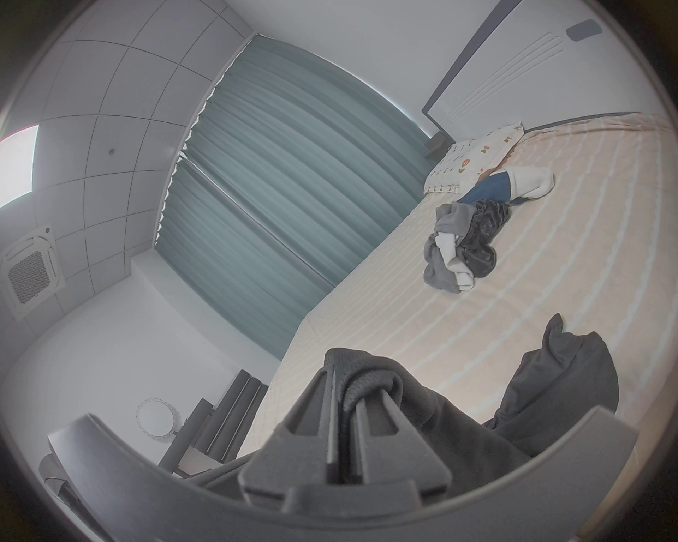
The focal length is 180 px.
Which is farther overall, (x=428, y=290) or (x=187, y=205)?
(x=187, y=205)

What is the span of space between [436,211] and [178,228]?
298.0 centimetres

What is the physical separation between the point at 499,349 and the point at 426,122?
1.63m

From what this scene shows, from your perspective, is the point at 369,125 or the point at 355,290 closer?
the point at 355,290

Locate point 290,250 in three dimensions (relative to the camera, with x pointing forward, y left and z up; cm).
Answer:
(191.0, 50.5, 21.7)

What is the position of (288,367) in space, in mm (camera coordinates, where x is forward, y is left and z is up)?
(1074, 319, -619)

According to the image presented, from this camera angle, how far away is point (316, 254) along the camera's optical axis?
1.89 meters

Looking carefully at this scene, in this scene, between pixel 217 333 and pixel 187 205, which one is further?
pixel 217 333

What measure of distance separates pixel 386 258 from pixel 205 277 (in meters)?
2.48

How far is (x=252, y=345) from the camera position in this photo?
99.74 inches

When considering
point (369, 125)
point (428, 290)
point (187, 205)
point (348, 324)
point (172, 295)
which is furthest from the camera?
point (172, 295)

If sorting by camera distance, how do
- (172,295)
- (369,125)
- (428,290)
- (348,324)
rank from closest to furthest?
(428,290) → (348,324) → (369,125) → (172,295)

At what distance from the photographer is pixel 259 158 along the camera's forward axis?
1.57 meters

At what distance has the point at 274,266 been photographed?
2.02 metres

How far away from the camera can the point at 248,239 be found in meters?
1.93

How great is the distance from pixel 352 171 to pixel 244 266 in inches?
64.11

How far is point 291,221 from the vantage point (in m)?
1.79

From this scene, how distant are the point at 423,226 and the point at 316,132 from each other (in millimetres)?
1326

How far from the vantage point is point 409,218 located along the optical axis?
4.007 ft

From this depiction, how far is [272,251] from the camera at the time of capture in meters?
1.95

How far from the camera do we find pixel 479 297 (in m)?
0.35

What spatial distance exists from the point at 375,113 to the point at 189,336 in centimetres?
348.6

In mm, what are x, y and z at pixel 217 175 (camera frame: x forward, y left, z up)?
(1676, 1350, 1074)
